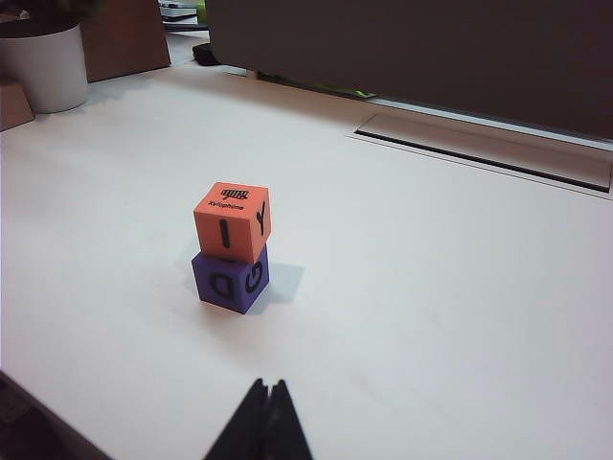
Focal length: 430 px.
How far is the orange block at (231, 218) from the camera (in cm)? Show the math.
True size: about 6.8 cm
Edges: (227, 259), (236, 184)
Size in the image = sqrt((236 - 227)^2 + (259 - 184)^2) = 76 px
Depth = focal length * true size / size in the image = 430 * 6.8 / 76 = 38.5 cm
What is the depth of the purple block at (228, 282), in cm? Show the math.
True size: about 6.8 cm
Edges: (197, 286), (268, 278)
Size in the image = sqrt((268 - 197)^2 + (286 - 278)^2) = 71 px
Depth = focal length * true size / size in the image = 430 * 6.8 / 71 = 41.2 cm
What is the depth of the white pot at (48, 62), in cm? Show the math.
True size: about 13.3 cm
Edges: (37, 36), (50, 112)
Size in the image = sqrt((50 - 37)^2 + (112 - 36)^2) = 77 px
Depth = focal length * true size / size in the image = 430 * 13.3 / 77 = 74.3 cm
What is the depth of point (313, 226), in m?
0.52
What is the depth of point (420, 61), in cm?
73.0
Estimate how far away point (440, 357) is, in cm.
36.6
